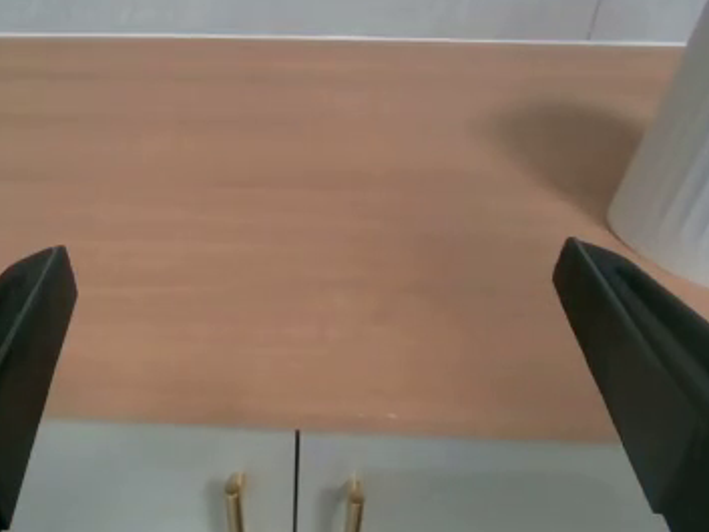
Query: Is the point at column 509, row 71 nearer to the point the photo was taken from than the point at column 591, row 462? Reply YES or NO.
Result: NO.
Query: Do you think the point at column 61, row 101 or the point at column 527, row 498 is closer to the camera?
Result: point at column 527, row 498
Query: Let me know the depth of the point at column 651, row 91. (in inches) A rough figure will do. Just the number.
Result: 30
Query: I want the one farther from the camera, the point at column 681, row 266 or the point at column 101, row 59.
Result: point at column 101, row 59
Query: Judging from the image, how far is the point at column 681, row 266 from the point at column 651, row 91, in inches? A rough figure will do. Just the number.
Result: 13
